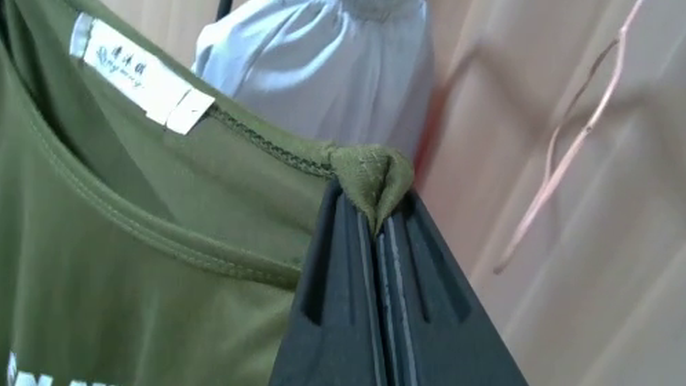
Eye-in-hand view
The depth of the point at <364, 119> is 544 millimetres.
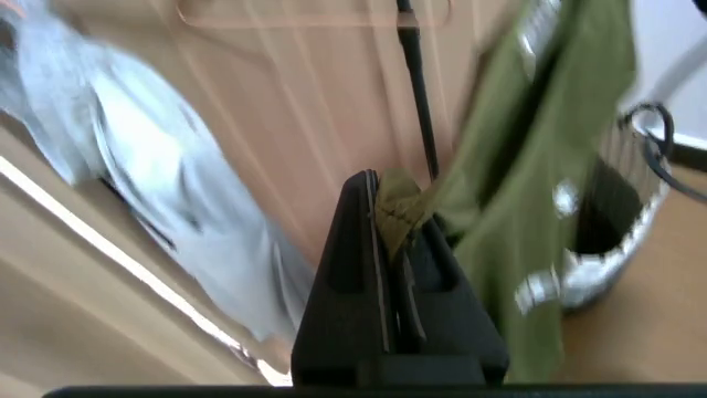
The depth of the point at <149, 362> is 737 millimetres.
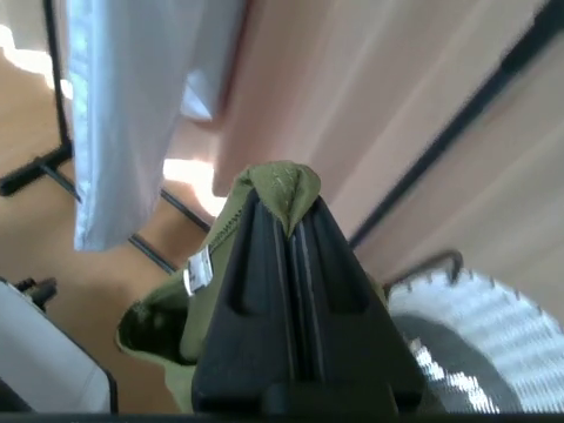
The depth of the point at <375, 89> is 666 millimetres.
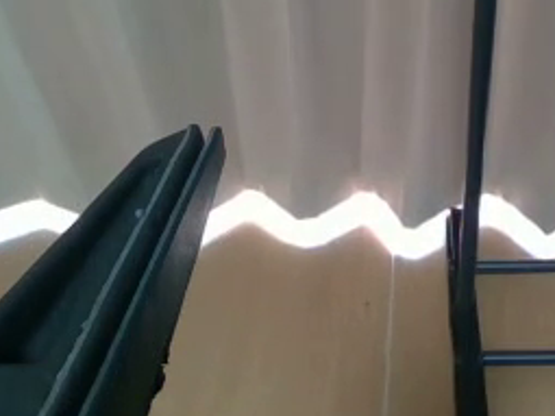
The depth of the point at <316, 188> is 1085 millimetres.
